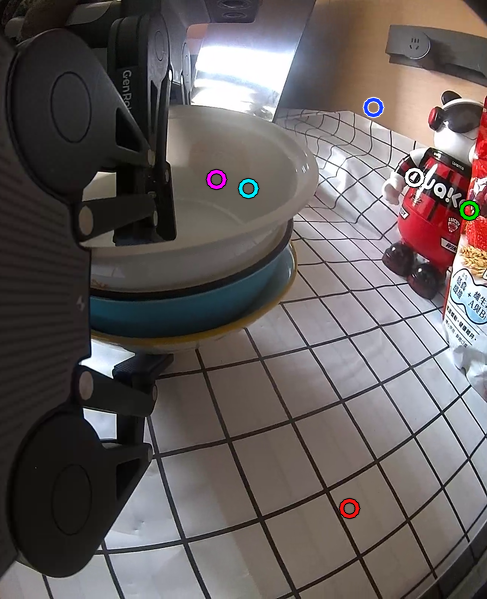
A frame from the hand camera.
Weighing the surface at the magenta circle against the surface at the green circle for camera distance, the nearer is the surface at the magenta circle.
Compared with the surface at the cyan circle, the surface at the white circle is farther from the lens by 11.6 cm.
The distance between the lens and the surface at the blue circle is 37.4 cm.
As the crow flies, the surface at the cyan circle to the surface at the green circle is 21.5 cm.
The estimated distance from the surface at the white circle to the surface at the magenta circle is 25.3 cm.
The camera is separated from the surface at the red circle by 11.3 cm.
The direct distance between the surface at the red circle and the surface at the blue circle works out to 57.1 cm.
